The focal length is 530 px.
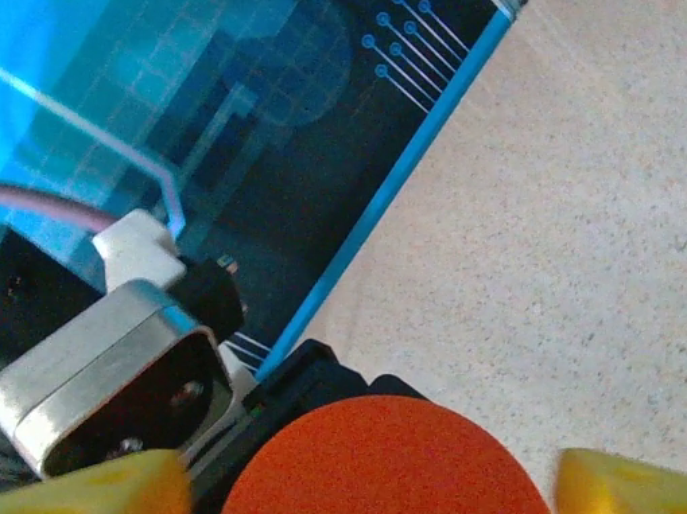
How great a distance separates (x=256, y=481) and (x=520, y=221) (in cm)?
44.8

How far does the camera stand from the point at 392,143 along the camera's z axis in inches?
31.15

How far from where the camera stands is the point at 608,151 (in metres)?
0.441

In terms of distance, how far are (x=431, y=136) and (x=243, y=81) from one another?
0.268 m

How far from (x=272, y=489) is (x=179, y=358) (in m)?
0.047

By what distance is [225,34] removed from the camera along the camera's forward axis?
0.679 metres

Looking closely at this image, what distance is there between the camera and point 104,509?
6.8 cm

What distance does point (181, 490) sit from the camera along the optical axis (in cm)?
9.1

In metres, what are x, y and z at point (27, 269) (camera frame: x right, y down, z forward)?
(-0.107, 0.004, 0.181)

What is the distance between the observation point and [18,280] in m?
0.178

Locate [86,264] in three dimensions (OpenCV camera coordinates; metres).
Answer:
(-0.327, 0.010, 0.679)

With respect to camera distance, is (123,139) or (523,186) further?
(123,139)

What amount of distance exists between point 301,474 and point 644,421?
0.294 m

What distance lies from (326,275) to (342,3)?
0.375 m

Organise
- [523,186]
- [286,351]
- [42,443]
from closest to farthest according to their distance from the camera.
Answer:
[42,443] → [523,186] → [286,351]

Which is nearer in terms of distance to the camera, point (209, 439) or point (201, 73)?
point (209, 439)

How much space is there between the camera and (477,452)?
0.255 feet

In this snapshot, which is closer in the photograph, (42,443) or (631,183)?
(42,443)

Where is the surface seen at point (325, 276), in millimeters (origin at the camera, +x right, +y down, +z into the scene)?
(-27, 30, 791)

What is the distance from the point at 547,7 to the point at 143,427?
71.7 centimetres

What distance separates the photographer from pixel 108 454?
111 millimetres

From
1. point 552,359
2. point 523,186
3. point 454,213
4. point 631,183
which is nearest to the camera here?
point 552,359

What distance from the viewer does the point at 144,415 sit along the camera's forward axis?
0.372 feet
